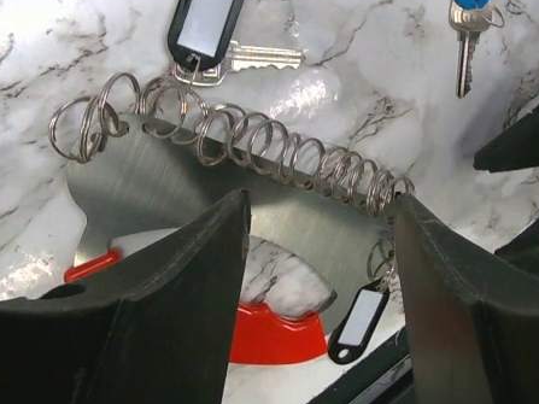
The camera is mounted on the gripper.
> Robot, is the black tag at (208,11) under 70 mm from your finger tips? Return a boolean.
false
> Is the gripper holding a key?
No
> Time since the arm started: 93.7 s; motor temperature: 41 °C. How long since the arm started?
93.7 s
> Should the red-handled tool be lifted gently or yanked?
Gently
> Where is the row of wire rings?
The rings are looped through holes along the edge of the metal plate.
